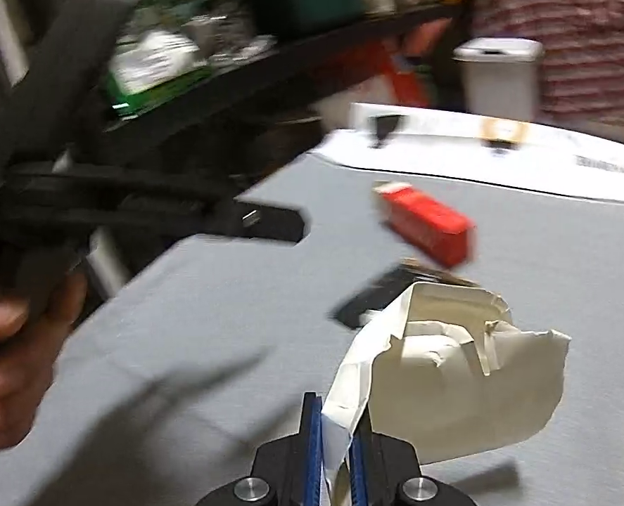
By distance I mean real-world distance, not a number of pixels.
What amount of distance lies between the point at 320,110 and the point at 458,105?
634 millimetres

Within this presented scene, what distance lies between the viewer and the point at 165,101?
42.4cm

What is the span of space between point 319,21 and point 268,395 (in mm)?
610

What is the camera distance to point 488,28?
3.510ft

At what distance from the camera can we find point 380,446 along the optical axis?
8.5 centimetres

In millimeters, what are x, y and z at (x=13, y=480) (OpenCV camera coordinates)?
(-236, 166, 240)

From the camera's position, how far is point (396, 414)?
13.6cm

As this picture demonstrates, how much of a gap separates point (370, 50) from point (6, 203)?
889 millimetres

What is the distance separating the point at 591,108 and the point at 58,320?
51.81 inches

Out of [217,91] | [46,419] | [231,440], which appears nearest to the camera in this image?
[231,440]

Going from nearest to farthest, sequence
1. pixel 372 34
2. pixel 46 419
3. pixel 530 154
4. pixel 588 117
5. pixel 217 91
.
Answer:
pixel 46 419
pixel 530 154
pixel 217 91
pixel 372 34
pixel 588 117

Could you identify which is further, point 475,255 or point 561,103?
point 561,103

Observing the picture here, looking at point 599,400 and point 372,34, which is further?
point 372,34

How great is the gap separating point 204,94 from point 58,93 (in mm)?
355

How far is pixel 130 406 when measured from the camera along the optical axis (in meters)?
0.28

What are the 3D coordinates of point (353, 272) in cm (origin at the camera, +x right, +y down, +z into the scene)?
(3.4, 1.6, 34.9)

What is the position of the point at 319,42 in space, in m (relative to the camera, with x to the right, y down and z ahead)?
(0.008, -0.322, 0.603)

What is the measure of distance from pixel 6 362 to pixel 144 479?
0.13 m

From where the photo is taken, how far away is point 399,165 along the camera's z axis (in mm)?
496

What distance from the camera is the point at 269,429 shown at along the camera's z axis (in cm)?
24.1

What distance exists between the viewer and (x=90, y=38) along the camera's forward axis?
134 millimetres

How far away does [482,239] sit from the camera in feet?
1.13

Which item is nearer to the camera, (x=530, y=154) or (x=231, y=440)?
(x=231, y=440)
